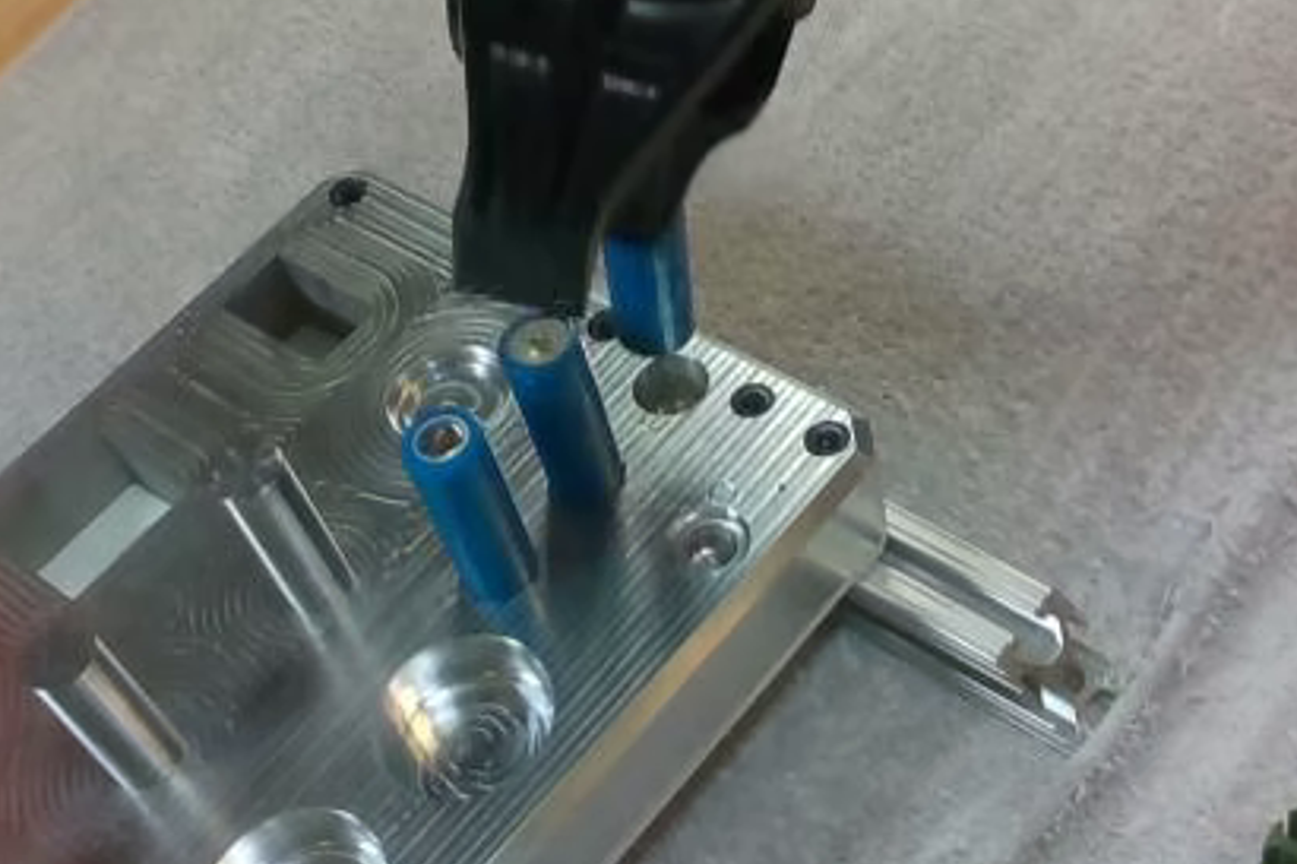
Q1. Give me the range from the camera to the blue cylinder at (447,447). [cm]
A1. Estimated at 40 cm.

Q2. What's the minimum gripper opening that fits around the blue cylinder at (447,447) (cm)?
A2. Looks like 2 cm.

